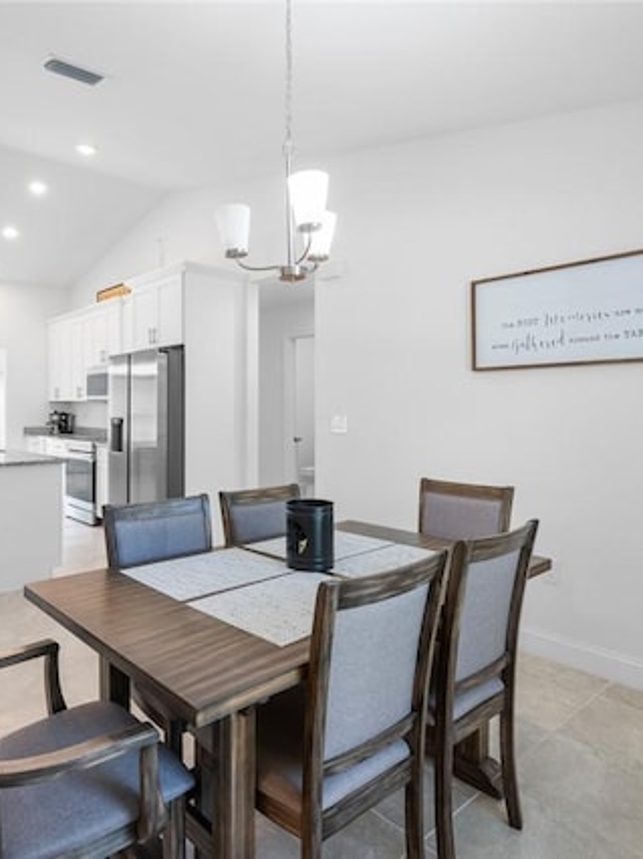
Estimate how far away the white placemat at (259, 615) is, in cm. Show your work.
Edges: (201, 612), (327, 575)
True span ≈ 36.3 cm
Span in the image = sqrt((327 - 201)^2 + (612 - 575)^2) = 131 px
Focal length ≈ 560 px
Distance = focal length * true span / span in the image = 560 * 36.3 / 131 = 155.2 cm
